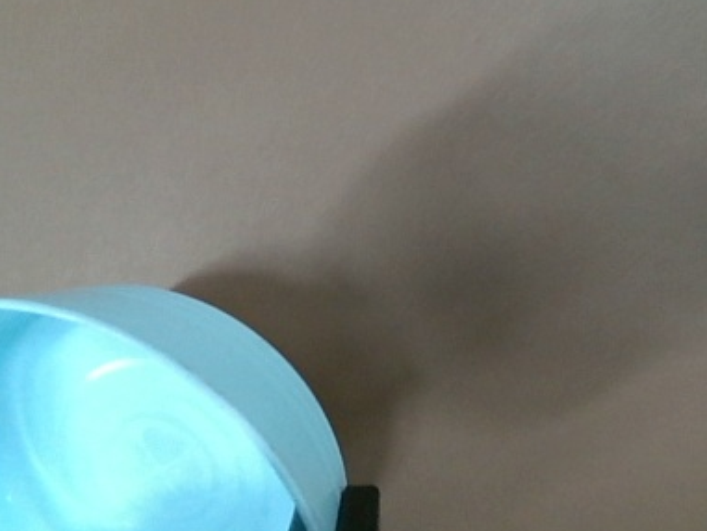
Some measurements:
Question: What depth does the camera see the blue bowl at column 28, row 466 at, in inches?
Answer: Close to 7 in.

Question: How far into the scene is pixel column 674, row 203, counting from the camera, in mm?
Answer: Roughly 246 mm from the viewpoint.

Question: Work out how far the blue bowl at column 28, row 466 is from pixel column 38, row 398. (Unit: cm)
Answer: About 2 cm apart.

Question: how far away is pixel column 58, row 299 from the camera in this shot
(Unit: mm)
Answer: Pixel column 58, row 299 sits about 145 mm away.

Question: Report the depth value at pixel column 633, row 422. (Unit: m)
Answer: 0.26 m or so.

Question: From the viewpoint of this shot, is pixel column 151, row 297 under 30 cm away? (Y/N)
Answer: Y

